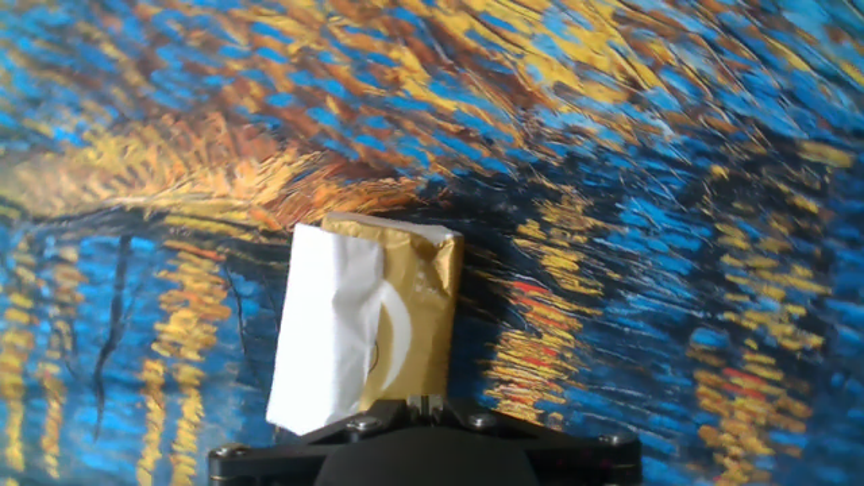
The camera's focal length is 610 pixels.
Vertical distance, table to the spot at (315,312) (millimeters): 71
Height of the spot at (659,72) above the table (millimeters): 0
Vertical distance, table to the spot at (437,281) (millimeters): 45
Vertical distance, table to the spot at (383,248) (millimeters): 57
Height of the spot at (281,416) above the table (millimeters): 50
